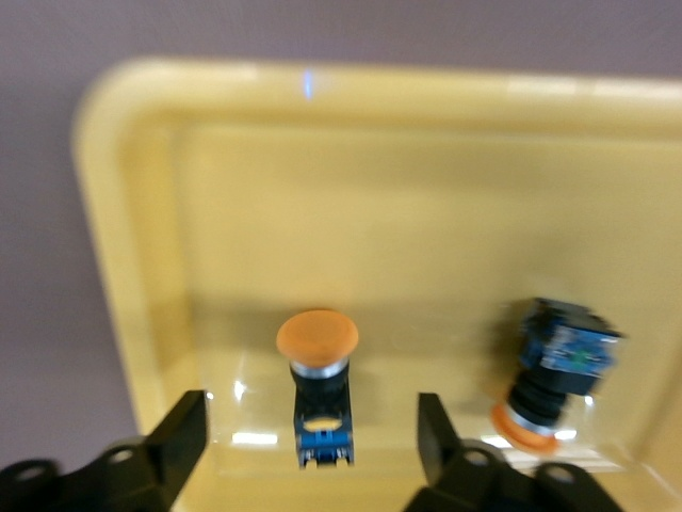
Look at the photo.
> is the surface at (437, 208) nearer to camera compared to the surface at (196, 70)
no
> Which is at less depth: the surface at (100, 442) or the tray floor seen at (374, 192)?
the tray floor seen at (374, 192)
> Along the viewing direction, how far away is the surface at (318, 155) in cm? A rough figure will do.
18 cm
> please estimate depth for the surface at (364, 139)
Give it in cm. A rough figure will do.
18 cm
> Identify whichever of the surface at (285, 157) and the surface at (370, 485) lies farther from the camera.
the surface at (370, 485)
